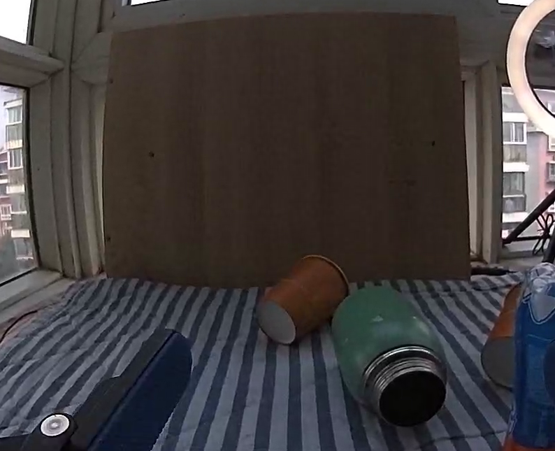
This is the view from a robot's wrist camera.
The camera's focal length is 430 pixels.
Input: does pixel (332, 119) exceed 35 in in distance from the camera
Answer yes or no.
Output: No
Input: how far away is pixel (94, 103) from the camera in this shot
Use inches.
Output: Roughly 27.7 in
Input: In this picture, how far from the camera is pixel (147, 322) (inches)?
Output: Roughly 19.1 in
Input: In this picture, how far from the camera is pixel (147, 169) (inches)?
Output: Roughly 24.9 in
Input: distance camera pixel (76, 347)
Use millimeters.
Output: Roughly 418 mm
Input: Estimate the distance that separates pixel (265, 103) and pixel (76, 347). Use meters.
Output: Roughly 0.411 m
